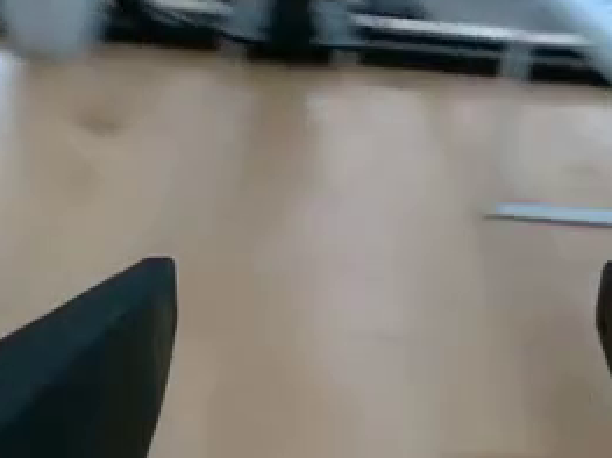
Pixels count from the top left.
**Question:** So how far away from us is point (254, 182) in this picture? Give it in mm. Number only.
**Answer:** 490

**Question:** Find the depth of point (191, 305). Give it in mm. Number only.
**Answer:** 371

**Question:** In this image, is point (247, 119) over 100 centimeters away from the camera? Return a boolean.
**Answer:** false

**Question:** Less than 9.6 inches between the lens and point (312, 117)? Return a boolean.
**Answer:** false

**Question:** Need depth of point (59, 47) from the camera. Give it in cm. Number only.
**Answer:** 64.9

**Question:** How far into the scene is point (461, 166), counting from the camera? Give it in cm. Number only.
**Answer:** 54.0

